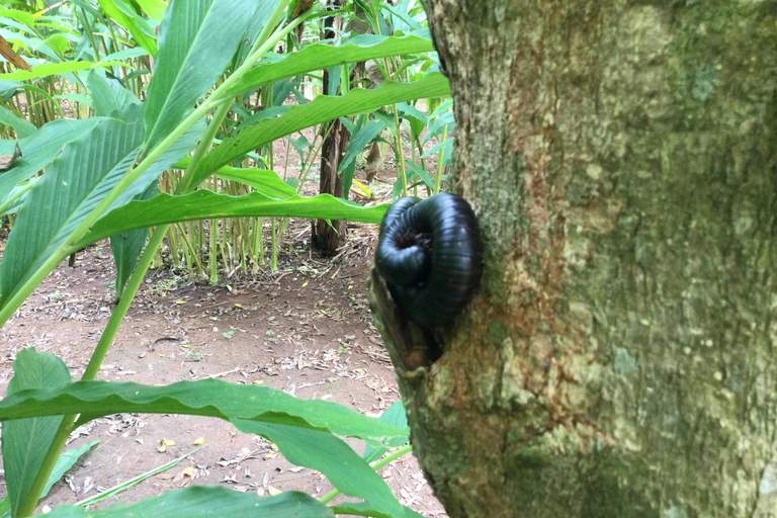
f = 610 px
[request] how far behind the spot at (696, 368), depth-wise, is the green plant stalk at (117, 310)? In cm, please.
[reply] ~17 centimetres
[request] Which is the far one, the plant stem at (374, 467) or the spot at (603, 47)?
[reply] the plant stem at (374, 467)
[request] Is the spot at (556, 271) less than 10 centimetres away from where the picture was taken? Reply YES or NO.
[reply] NO
[request] Depth estimate for the spot at (656, 291), please. In cm, please.
[reply] ~26 centimetres
[request] How far does the plant stem at (374, 467) sit from the green plant stalk at (117, 310)? In cm, please.
[reply] ~22 centimetres
